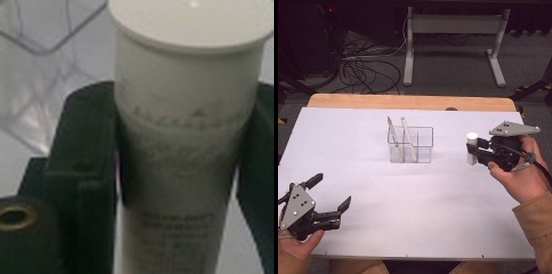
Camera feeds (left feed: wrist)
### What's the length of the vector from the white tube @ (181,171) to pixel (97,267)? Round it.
roughly 2 cm

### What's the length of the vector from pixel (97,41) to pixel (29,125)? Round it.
roughly 6 cm

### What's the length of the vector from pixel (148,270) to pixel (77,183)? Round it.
roughly 4 cm

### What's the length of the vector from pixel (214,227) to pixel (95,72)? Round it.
roughly 16 cm

